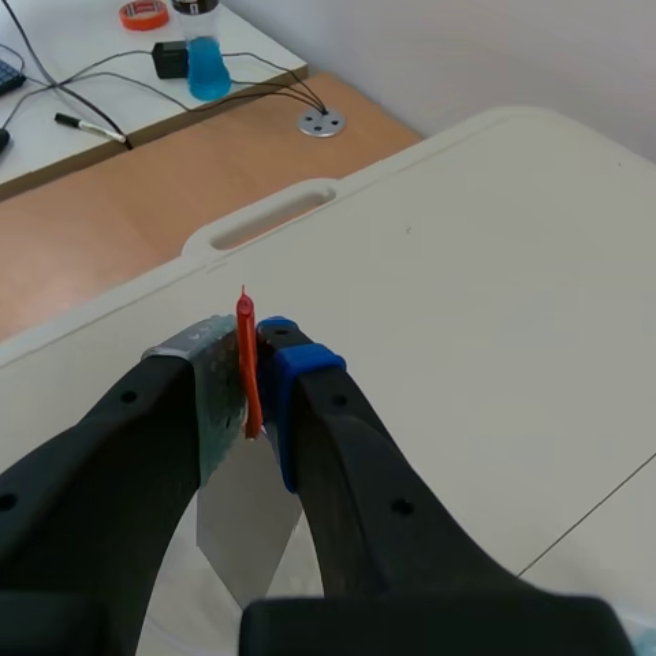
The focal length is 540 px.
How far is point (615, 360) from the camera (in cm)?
31.3
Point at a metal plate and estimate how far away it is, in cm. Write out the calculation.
Pixel: (316, 123)
Edges: (298, 123), (345, 123)
Span in the image = 345 - 298 = 47 px
Real span ≈ 7.1 cm
Distance = focal length × real span / span in the image = 540 × 7.1 / 47 = 81.6 cm
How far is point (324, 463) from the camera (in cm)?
8.3
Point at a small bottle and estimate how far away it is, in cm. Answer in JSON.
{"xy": [201, 62], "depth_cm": 82.6}
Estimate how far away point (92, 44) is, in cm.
96.2
